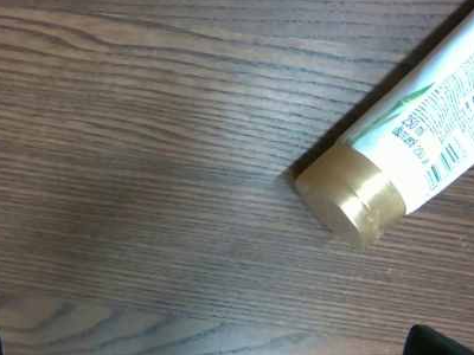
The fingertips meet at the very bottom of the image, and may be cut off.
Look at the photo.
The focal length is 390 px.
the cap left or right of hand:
Right
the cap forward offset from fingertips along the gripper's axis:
0.09 m
